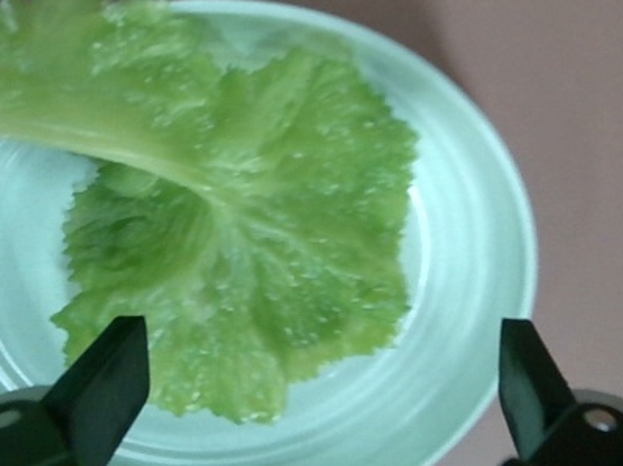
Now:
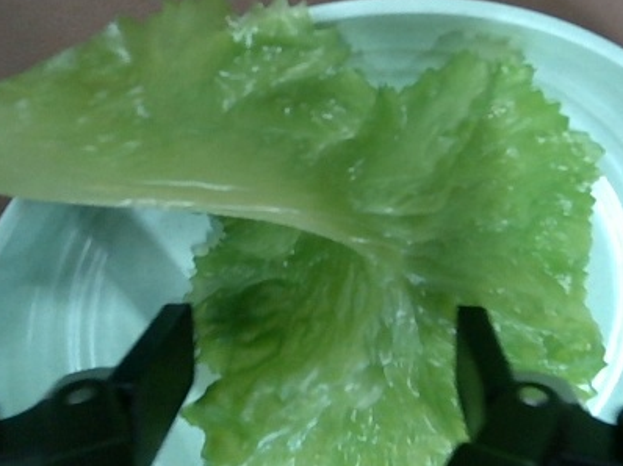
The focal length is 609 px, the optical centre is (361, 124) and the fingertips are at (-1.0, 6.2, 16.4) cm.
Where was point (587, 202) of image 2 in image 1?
[406, 178]
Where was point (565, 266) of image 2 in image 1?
[384, 227]
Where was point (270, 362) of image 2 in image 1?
[128, 281]
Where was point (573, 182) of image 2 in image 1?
[395, 160]
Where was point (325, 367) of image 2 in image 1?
[169, 285]
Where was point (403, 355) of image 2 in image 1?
[240, 286]
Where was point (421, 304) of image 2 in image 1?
[255, 245]
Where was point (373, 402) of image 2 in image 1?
[207, 318]
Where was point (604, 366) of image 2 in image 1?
[408, 309]
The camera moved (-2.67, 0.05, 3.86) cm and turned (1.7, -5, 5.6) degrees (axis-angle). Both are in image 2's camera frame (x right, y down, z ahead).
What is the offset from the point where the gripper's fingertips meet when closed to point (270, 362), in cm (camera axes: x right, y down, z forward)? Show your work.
In image 1: (128, 281)
Lens distortion: small
With the camera's turn undone = (128, 281) rotated by (-1.7, 5, -5.6) degrees = (202, 315)
Parallax in x = 202 - 270 = -68 px
Pixels from centre = 202 - 361 = -159 px
Depth = (focal length × move right - pixels from centre × move ahead) / parallax = (609 × (-2.67) - (-159) × 3.86) / (-68) = (-1626.03 - (-613.74)) / (-68) = -1012.29 / (-68) = 14.9 cm
Right of the camera = (x - centre x) × depth / focal length = (270 - 361) × 14.9 / 609 = -2.2 cm
Down from the camera = (y - centre y) × depth / focal length = (362 - 124) × 14.9 / 609 = 5.8 cm
From the fingertips = (right, down, depth) - fingertips = (-2.2, 5.8, 14.9) - (-1.0, 6.2, 16.4) = (-1.2, -0.4, -1.5) cm
Between the fingers? yes
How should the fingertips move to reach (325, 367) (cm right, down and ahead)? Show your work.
In image 1: (169, 285)
Lens distortion: small
With the camera's turn undone = (169, 285) rotated by (-1.7, 5, -5.6) degrees = (242, 316)
Parallax in x = 242 - 325 = -83 px
Pixels from centre = 242 - 361 = -119 px
Depth = (focal length × move right - pixels from centre × move ahead) / parallax = (609 × (-2.67) - (-119) × 3.86) / (-83) = (-1626.03 - (-459.34)) / (-83) = -1166.69 / (-83) = 14.1 cm
Right of the camera = (x - centre x) × depth / focal length = (325 - 361) × 14.1 / 609 = -0.8 cm
Down from the camera = (y - centre y) × depth / focal length = (367 - 124) × 14.1 / 609 = 5.6 cm
From the fingertips = (right, down, depth) - fingertips = (-0.8, 5.6, 14.1) - (-1.0, 6.2, 16.4) = (0.2, -0.6, -2.3) cm
Between the fingers? yes
